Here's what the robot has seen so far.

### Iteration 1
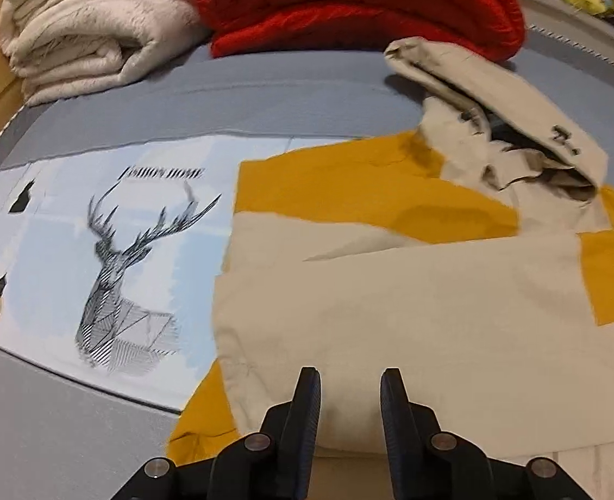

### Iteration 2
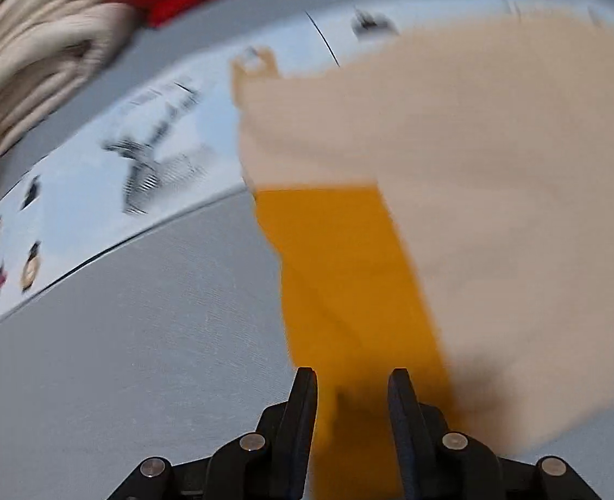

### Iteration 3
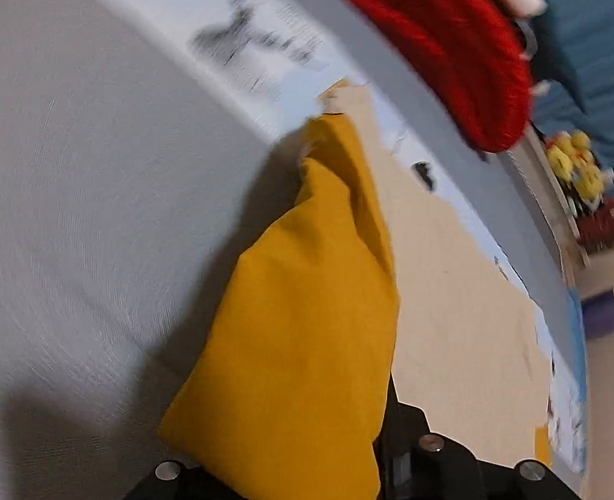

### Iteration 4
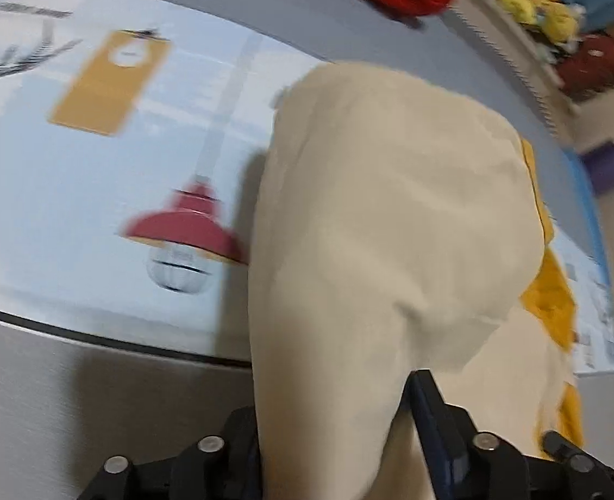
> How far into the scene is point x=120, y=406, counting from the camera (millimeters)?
132 millimetres
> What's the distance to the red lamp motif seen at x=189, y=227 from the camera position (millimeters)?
184 millimetres
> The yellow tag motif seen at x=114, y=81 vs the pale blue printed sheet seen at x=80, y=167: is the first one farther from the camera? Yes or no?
yes
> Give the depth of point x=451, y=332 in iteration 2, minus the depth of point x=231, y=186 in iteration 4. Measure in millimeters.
-35 millimetres
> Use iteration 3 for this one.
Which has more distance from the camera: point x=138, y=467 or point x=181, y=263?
point x=181, y=263
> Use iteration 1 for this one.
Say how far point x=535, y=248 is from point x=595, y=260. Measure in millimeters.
74 millimetres
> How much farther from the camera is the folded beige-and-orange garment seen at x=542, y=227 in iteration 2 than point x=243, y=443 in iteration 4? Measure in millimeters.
107 millimetres
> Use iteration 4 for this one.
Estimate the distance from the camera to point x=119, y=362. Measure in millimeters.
140 millimetres
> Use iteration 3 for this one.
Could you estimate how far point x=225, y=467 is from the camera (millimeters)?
62 millimetres
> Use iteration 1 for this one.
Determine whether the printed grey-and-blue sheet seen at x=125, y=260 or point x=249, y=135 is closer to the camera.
the printed grey-and-blue sheet seen at x=125, y=260
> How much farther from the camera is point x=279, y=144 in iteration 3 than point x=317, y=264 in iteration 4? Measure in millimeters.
195 millimetres
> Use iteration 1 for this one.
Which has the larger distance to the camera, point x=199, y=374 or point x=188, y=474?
point x=199, y=374
